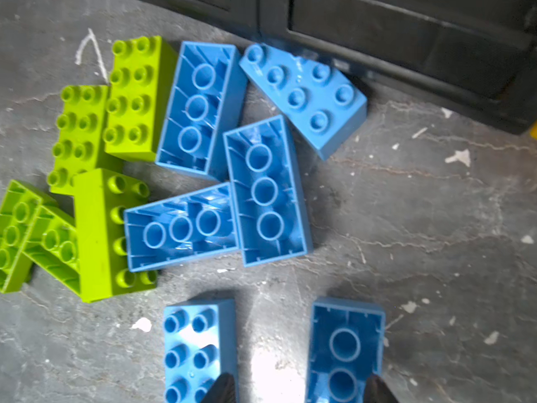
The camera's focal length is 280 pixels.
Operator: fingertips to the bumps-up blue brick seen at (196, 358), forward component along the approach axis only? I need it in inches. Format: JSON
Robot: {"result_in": 1.3}
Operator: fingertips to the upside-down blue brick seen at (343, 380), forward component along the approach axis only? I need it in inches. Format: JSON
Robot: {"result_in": 0.7}
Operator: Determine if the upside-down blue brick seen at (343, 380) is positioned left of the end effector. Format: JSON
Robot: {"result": false}
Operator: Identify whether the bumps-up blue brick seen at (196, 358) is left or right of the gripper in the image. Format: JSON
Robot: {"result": "left"}
